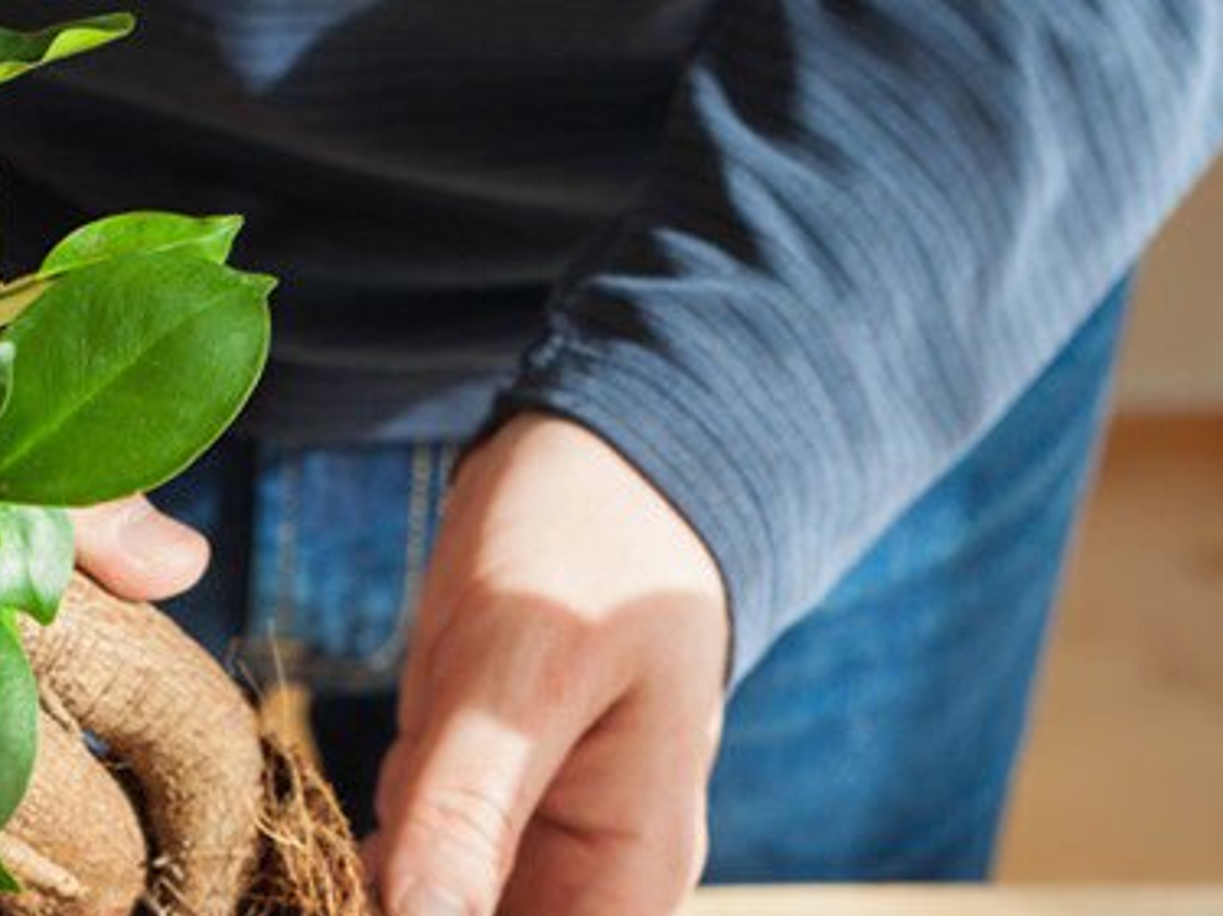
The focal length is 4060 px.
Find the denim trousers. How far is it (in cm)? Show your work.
Pixel: (800, 722)
Endpoints: (181, 598), (1035, 656)
Span in the image = sqrt((1035 - 181)^2 + (656 - 598)^2) = 856 px
Actual span ≈ 27.5 cm
Depth = focal length * actual span / span in the image = 4060 * 27.5 / 856 = 130.4 cm
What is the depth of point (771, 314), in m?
0.998
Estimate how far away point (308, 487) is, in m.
1.241
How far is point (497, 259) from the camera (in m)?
1.200
